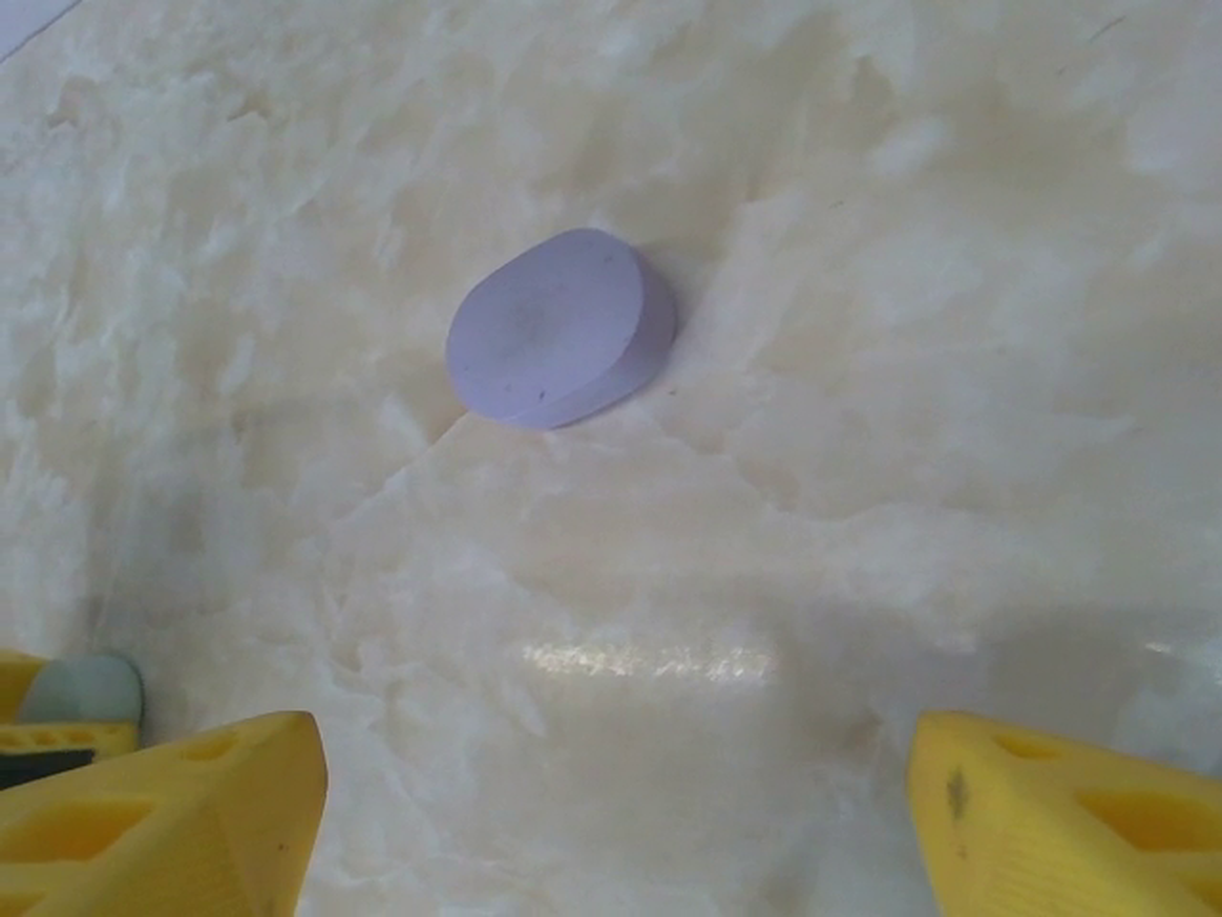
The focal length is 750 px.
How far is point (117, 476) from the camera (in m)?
0.314
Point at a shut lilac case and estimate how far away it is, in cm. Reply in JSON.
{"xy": [560, 327], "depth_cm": 17.8}
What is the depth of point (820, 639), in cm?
16.7
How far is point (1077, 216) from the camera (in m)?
0.152
